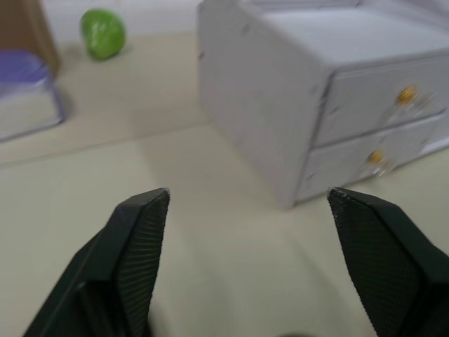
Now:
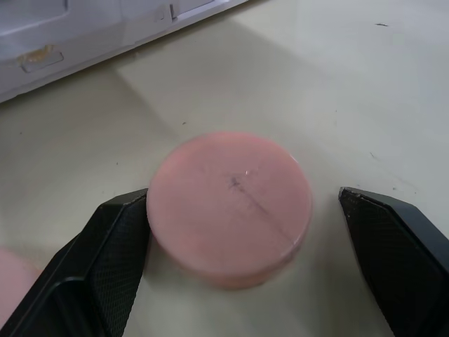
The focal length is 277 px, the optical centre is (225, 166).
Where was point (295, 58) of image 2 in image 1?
out of view
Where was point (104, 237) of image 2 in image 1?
on the gripper
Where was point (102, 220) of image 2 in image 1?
on the gripper
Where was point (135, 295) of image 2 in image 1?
on the gripper
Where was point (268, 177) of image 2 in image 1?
out of view
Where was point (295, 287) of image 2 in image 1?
out of view
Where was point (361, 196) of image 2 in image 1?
on the gripper
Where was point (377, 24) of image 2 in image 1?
out of view
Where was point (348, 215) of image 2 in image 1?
on the gripper
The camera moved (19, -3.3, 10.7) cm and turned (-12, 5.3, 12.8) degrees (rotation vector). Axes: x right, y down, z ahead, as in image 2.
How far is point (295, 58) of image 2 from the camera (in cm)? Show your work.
In image 1: out of view, so can't triangulate
Depth by eye ≈ 16.2 cm
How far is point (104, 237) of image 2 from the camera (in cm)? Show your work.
In image 1: it moves with the camera, so can't triangulate
Depth by eye ≈ 6.7 cm
